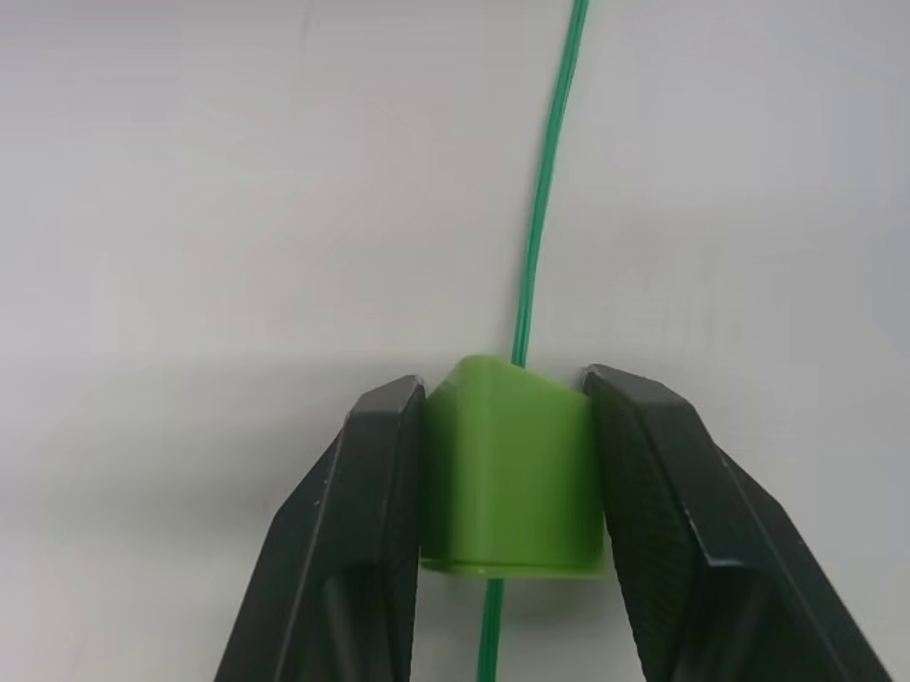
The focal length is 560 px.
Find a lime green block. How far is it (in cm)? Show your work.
Location: (509, 468)
Opposite edges: (514, 365), (514, 577)
Span in pixels = 577 - 365 = 212 px
Real span ~ 3.0 cm
Distance = focal length * real span / span in pixels = 560 * 3.0 / 212 = 7.9 cm
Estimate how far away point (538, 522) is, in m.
0.080
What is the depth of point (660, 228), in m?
0.107
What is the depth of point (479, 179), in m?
0.110
